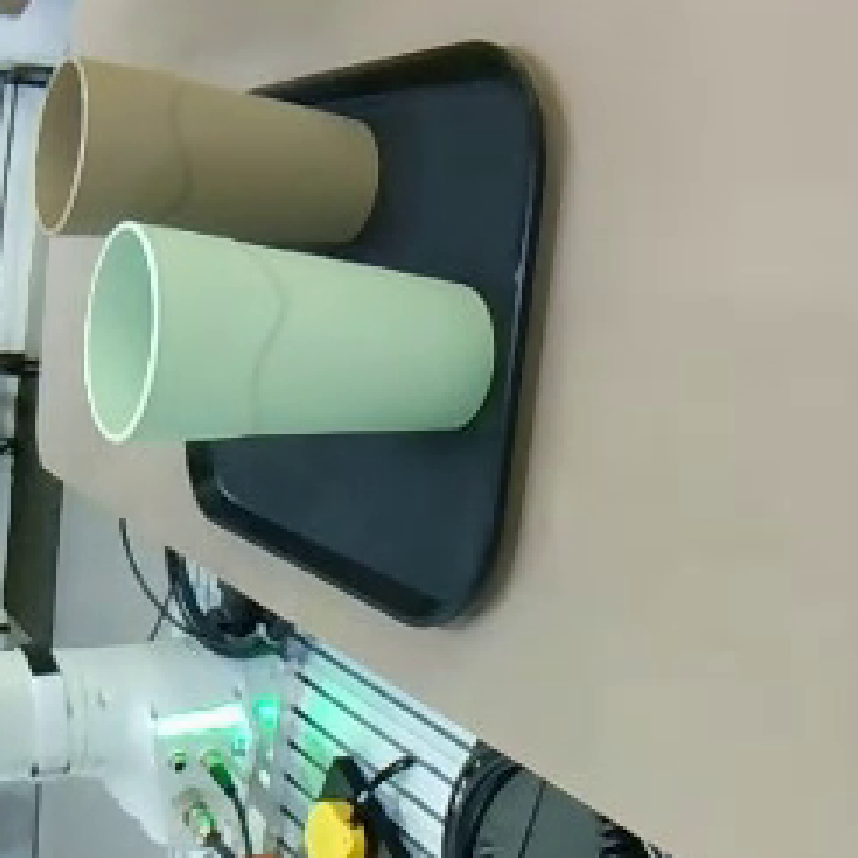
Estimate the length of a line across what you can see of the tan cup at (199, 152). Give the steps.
Physical size ≈ 16.8 cm
Opposite edges: (40, 145), (376, 161)
Size in the image = √((376 - 40)² + (161 - 145)²) = 336 px
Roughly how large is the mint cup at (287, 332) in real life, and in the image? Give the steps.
Physical size ≈ 17.3 cm
Opposite edges: (85, 332), (492, 332)
Size in the image = 492 - 85 = 407 px
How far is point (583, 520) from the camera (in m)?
0.490
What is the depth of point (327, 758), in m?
0.979
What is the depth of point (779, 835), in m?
0.406
